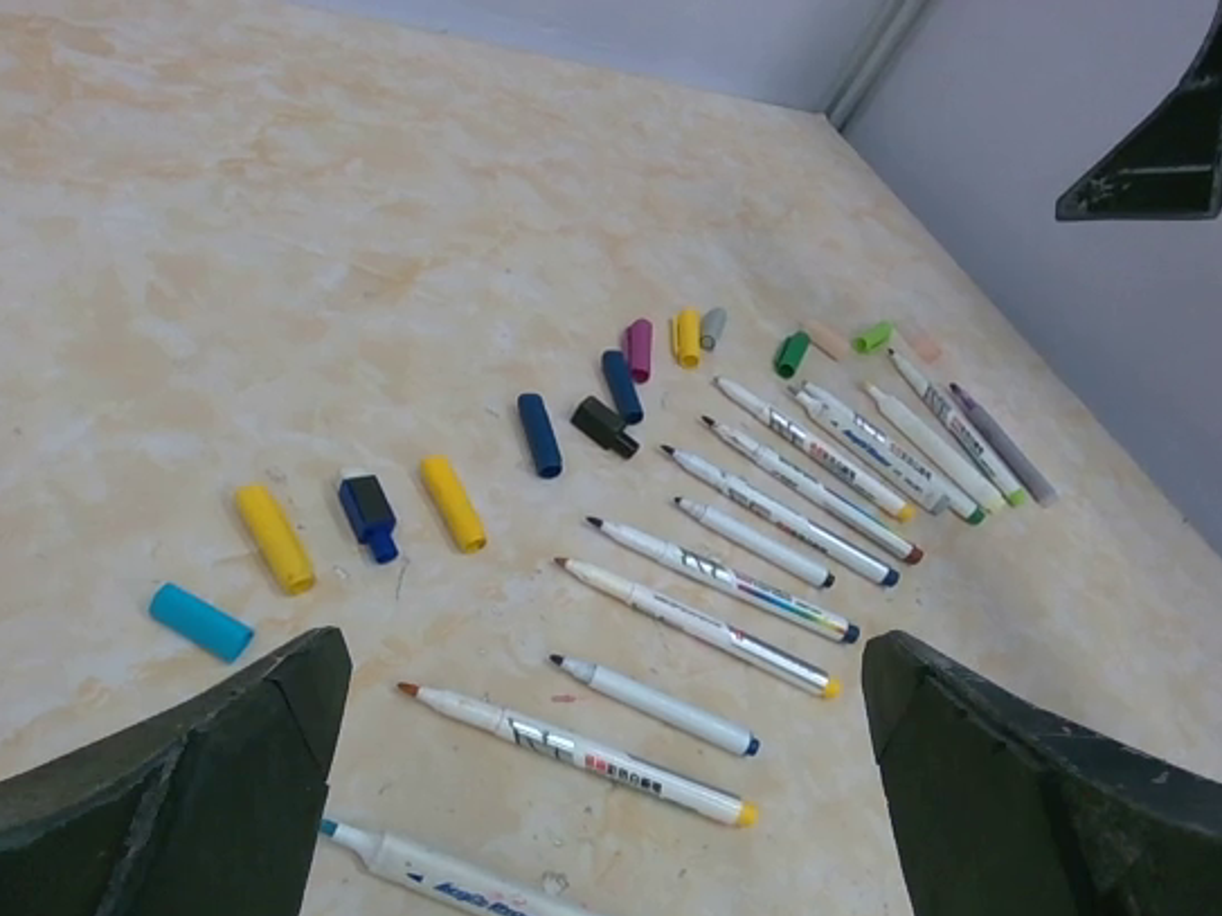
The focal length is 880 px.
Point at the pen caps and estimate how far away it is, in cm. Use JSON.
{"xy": [453, 503], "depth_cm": 34.3}
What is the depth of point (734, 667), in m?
0.37
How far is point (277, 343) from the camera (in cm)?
36.6
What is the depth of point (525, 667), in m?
0.32
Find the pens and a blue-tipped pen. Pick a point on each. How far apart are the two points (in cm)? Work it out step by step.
Pens: pixel (705, 626), depth ≈ 36.2 cm
Blue-tipped pen: pixel (491, 892), depth ≈ 25.9 cm
Gap in the image plane ≈ 10.2 cm
Depth gap = 36.2 − 25.9 = 10.3 cm
Total distance = √(gap in the image plane² + depth gap²) = √(10.2² + 10.3²) = 14.5 cm
